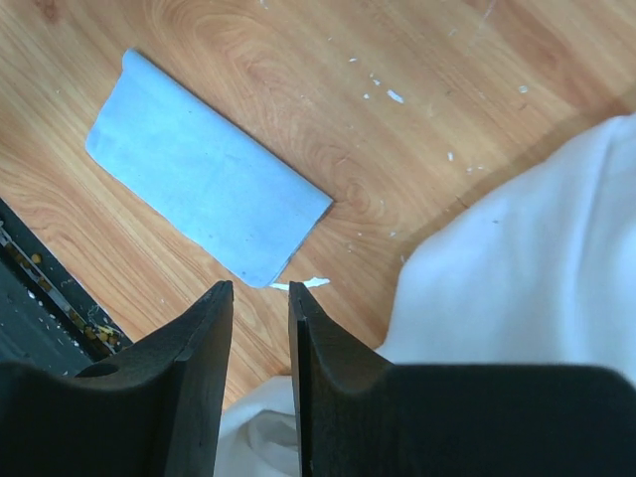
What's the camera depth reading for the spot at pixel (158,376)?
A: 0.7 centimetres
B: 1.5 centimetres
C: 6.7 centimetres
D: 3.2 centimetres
C
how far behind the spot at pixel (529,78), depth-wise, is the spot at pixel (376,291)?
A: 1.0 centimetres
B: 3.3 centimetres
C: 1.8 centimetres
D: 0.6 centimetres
B
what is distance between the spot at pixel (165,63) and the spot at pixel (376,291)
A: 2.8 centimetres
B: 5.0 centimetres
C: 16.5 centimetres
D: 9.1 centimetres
C
